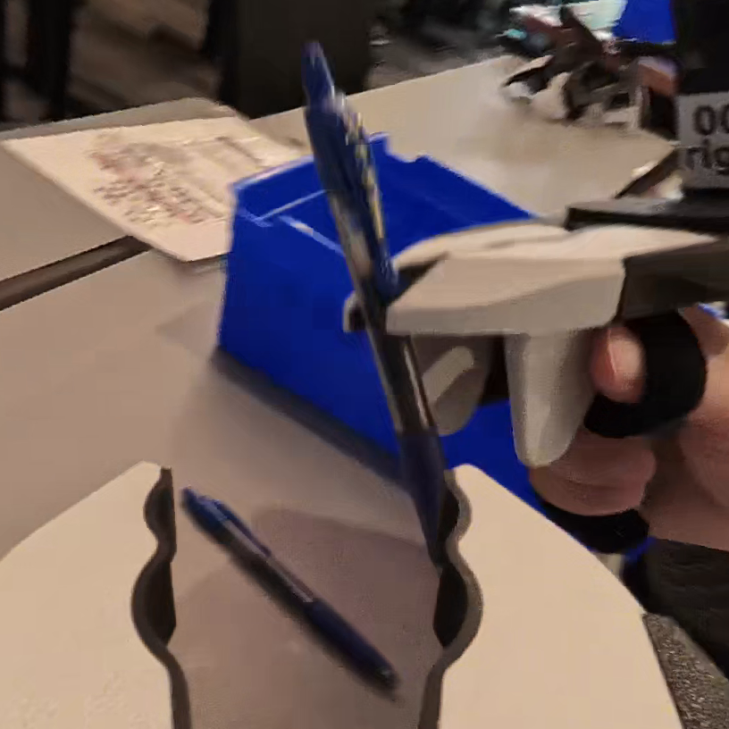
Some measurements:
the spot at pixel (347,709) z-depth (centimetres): 28
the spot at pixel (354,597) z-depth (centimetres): 34
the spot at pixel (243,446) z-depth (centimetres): 40
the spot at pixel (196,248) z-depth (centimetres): 56
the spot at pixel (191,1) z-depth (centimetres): 409
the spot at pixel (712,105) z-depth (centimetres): 26
